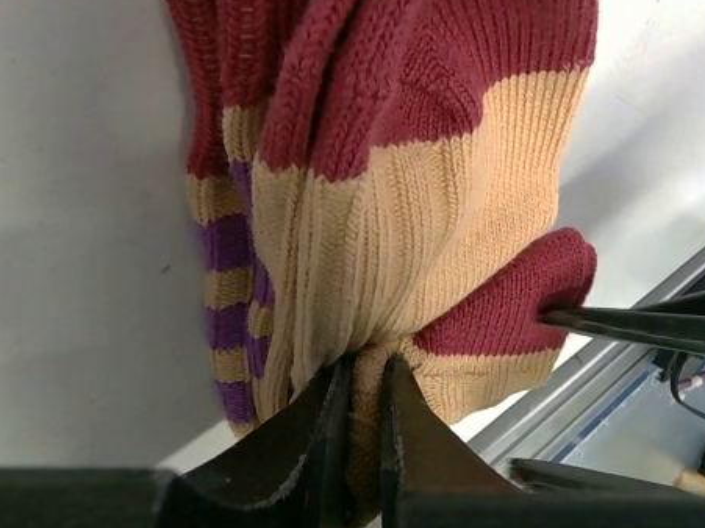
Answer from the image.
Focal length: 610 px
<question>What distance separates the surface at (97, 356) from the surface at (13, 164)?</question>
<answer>I'd say 4.0 cm.</answer>
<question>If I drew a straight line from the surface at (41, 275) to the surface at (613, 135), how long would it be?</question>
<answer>They're about 18.6 cm apart.</answer>
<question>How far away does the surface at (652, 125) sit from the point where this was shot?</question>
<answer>23.0 cm, roughly.</answer>
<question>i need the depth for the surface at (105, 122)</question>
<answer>I'd estimate 9.9 cm.</answer>
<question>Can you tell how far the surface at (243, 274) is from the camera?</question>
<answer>Roughly 12.0 cm.</answer>
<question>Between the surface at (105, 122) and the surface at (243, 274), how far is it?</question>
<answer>Just about 3.7 cm.</answer>
